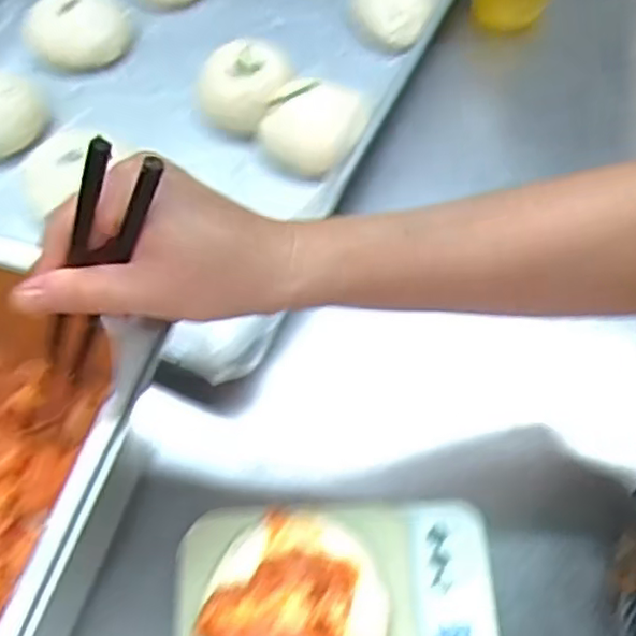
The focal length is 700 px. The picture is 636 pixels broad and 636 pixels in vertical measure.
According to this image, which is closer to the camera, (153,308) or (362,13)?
(153,308)

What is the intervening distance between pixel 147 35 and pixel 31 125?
14.8 cm

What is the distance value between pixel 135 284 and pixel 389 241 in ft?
0.38

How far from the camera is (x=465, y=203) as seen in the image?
0.34m

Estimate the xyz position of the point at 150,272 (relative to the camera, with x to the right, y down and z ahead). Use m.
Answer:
(-0.072, -0.019, 0.312)

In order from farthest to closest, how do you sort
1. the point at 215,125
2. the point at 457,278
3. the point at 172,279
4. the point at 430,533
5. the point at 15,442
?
the point at 215,125 → the point at 15,442 → the point at 430,533 → the point at 457,278 → the point at 172,279

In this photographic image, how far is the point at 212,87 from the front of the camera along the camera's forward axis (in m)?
0.64

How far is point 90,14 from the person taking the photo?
27.47 inches

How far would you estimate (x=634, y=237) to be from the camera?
13.13 inches

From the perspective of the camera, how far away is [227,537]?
429mm

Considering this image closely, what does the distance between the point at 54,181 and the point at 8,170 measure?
48 millimetres

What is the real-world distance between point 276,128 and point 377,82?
5.93 inches

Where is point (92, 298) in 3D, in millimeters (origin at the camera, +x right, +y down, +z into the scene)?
(-98, -8, 317)

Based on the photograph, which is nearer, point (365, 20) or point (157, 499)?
point (157, 499)

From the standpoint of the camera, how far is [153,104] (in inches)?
26.70

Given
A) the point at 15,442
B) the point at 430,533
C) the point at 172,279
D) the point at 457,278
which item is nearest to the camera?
the point at 172,279

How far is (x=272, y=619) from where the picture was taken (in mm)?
373

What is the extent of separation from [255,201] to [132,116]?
140 mm

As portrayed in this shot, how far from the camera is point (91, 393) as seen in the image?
0.48 metres

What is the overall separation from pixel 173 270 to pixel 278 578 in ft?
0.62

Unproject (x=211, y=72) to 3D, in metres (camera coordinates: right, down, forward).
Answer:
(-0.093, -0.215, 0.640)

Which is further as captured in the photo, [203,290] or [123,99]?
[123,99]

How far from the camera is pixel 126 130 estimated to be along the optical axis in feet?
2.21
